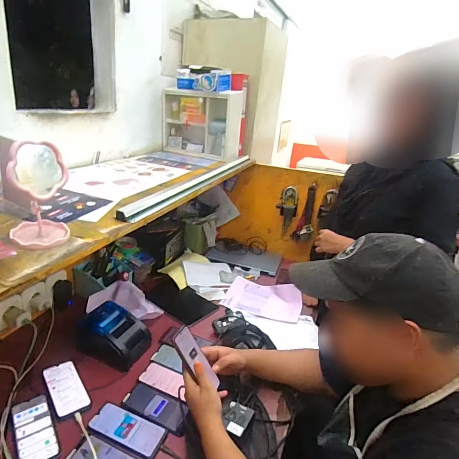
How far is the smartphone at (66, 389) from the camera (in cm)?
81.1
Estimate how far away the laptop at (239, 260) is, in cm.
153.0
